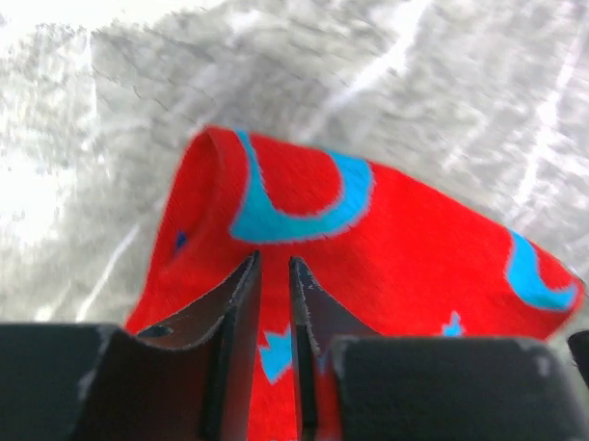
The depth of point x=476, y=266 minus the depth of point x=505, y=16 comes out to 34 mm.
Point x=281, y=87 lies at roughly 154 mm from the camera.
Point x=334, y=95 lies at roughly 164 mm from the camera.
Between point x=234, y=39 and point x=429, y=65, the greater distance from the camera belongs to point x=429, y=65.
The straight-line distance between point x=505, y=16 and point x=234, y=39 is 135 mm.
Point x=312, y=69 has a depth from the camera of 156 mm.
